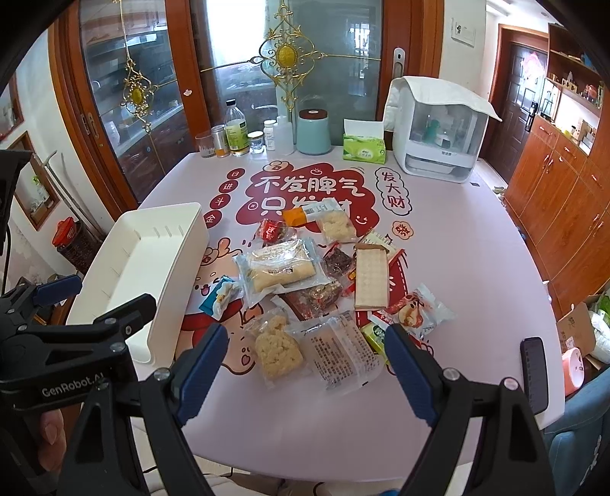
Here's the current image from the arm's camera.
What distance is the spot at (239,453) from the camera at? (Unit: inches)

About 9.0 inches

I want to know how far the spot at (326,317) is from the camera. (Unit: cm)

About 34.1 centimeters

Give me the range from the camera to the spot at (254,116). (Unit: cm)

About 68.9 centimeters

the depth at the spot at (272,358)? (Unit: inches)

About 11.5 inches

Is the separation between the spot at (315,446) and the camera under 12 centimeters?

Nope

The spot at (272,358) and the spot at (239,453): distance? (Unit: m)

About 0.154 meters

